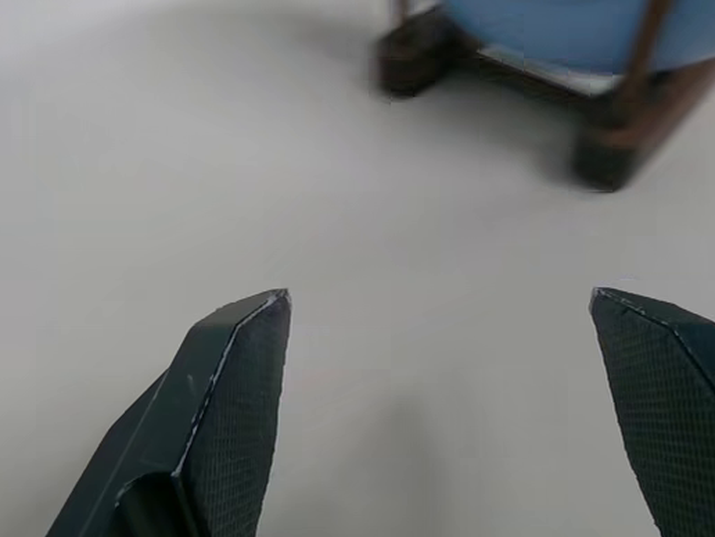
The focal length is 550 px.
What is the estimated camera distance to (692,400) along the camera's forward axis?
0.07m

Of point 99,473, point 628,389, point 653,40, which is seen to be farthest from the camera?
point 653,40

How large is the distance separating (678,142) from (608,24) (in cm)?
6.0

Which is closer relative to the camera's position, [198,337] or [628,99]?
[198,337]

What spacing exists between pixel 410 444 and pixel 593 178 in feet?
0.39

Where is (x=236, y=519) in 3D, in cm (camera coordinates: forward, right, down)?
(7.2, -1.6, 3.2)

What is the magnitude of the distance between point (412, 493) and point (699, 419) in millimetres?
61

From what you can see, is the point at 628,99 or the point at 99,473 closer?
the point at 99,473

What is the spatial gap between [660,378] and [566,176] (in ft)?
0.43

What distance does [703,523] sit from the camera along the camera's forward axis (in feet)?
0.22

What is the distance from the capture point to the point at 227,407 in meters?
0.07

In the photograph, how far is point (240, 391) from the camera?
0.247ft

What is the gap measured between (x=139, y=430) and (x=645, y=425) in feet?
0.23

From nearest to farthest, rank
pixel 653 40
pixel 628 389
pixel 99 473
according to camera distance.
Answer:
pixel 99 473 < pixel 628 389 < pixel 653 40

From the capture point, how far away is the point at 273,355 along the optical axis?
0.307ft

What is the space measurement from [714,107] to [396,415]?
18.9cm

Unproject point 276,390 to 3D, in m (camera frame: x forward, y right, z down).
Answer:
(0.093, -0.013, 0.021)

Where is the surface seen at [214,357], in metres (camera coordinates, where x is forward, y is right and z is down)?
(0.071, -0.018, 0.011)

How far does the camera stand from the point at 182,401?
0.216 ft

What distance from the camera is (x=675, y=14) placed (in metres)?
0.15

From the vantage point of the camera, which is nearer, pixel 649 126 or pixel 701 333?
pixel 701 333

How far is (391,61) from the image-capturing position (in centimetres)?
22.5

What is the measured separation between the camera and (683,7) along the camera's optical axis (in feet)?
0.50
